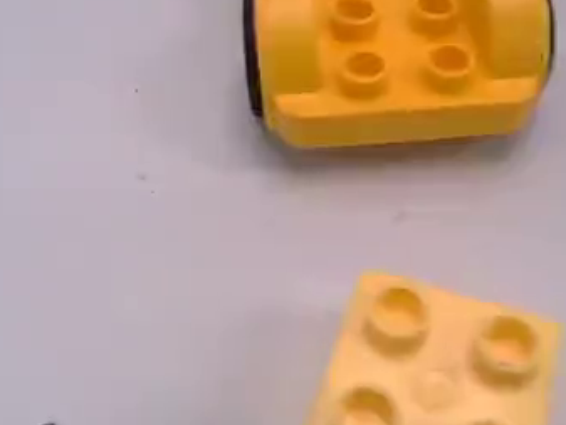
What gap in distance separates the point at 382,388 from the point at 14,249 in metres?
0.087

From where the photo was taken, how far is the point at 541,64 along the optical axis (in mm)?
121

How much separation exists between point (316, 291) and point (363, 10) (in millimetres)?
57

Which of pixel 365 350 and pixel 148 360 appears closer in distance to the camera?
pixel 365 350

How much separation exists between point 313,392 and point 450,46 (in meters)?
0.069

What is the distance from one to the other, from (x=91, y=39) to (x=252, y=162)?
59mm

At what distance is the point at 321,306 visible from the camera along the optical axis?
0.402 ft

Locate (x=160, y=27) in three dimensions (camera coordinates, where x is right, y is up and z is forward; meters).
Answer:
(-0.031, 0.047, 0.170)

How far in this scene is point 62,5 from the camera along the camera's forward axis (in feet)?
0.583

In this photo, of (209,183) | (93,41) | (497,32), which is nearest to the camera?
(497,32)

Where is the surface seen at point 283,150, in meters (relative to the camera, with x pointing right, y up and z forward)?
(0.000, 0.014, 0.144)

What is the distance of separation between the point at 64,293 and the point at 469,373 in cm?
8.1

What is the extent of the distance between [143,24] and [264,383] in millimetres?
101

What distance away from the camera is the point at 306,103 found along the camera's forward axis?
12.4 centimetres

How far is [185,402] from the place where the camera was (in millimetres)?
115

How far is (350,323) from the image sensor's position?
88 mm

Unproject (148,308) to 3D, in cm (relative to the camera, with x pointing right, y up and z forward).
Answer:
(-2.5, -1.8, 12.6)

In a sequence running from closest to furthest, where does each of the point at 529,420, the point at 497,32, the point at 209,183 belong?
the point at 529,420 → the point at 497,32 → the point at 209,183

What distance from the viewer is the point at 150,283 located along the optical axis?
129 mm

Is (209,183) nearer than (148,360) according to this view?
No

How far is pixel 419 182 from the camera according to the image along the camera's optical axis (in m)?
0.136

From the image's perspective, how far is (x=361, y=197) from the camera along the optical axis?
0.136 m

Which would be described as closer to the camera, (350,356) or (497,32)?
(350,356)
